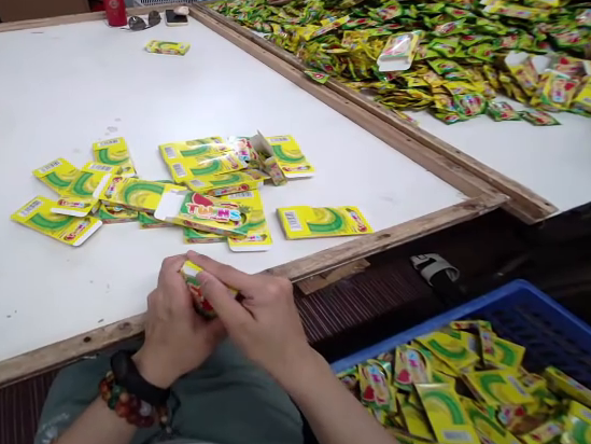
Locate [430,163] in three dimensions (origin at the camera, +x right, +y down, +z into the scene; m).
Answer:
(0.211, -0.133, 0.637)

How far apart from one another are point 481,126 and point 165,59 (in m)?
0.72

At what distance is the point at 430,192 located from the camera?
24.91 inches

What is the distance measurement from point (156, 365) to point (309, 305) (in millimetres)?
872

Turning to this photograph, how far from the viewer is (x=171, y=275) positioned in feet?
1.01

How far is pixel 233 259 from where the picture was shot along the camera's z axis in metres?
0.45

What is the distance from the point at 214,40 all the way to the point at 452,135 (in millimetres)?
632

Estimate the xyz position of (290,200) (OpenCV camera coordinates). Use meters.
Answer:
(-0.008, -0.042, 0.526)

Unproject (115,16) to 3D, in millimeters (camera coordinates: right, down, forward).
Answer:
(-502, -795, 754)

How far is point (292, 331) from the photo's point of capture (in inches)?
11.96

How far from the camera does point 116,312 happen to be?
382 mm

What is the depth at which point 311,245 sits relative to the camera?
480mm

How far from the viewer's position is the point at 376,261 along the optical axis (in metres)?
1.32

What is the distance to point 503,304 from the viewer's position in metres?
0.99

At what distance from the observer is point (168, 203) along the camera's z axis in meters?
0.42
